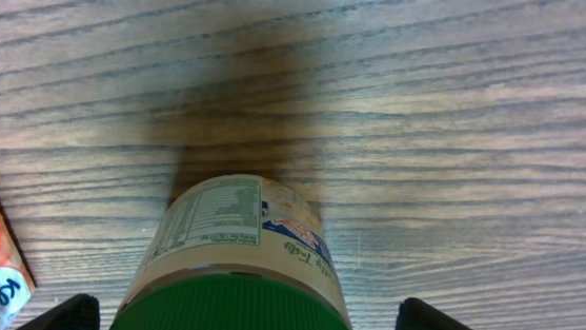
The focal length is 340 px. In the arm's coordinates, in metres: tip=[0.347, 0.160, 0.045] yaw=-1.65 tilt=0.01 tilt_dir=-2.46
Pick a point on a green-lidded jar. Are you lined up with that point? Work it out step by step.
Green-lidded jar: pixel (238, 265)
Where the gripper would land: (250, 220)
Gap right in the picture ≈ -0.003 m
Gap up in the picture ≈ 0.022 m, ignoring height (the point only appears below the landing spot because of the viewpoint)
Picture right, in the arm's axes = (cos(yaw), sin(yaw)) = (cos(-1.65), sin(-1.65)) = (-0.079, -0.997)
Picture up, in the arm's axes = (-sin(yaw), cos(yaw)) = (0.997, -0.079)
Move = gap right × picture right + gap up × picture up = -0.003 × (-0.079, -0.997) + 0.022 × (0.997, -0.079) = (0.022, 0.001) m
Goal = tip + move = (0.347, 0.160) + (0.022, 0.001) = (0.369, 0.161) m
Length of the move = √(0.022² + 0.001²) = 0.022 m
Lined up (within 0.02 m)? 0.022 ≥ 0.02, so no
